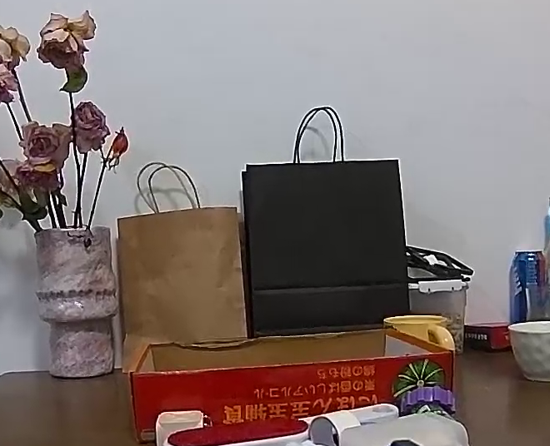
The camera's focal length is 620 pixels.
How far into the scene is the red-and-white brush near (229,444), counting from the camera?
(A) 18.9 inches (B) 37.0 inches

A

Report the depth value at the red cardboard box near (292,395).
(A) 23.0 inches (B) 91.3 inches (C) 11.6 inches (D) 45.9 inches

A

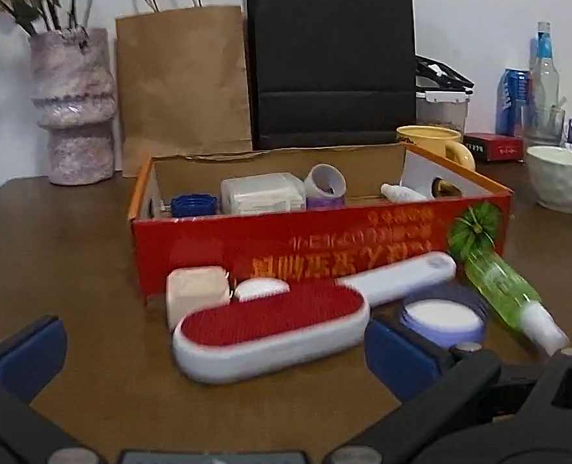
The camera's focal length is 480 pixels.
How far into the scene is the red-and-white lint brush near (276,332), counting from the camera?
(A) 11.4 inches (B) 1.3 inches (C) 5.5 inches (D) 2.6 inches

A

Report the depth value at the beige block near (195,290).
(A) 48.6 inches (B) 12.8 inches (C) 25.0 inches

B

